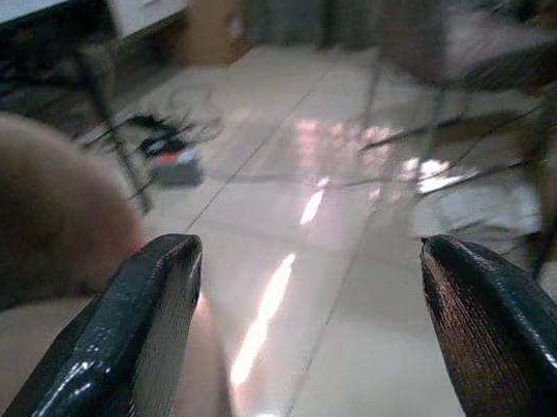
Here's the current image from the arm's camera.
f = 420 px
1. How much farther than point x=454, y=346 is point x=315, y=364 from the camera (m)?
0.853 m
2. Which is closer to the camera if you compare point x=540, y=253 and point x=432, y=209?
point x=540, y=253
3. Which lies at a shorter distance from the camera: point x=461, y=397 or point x=413, y=22?
point x=461, y=397
4. From the camera, how far is point x=524, y=227 (m)?
1.043 m
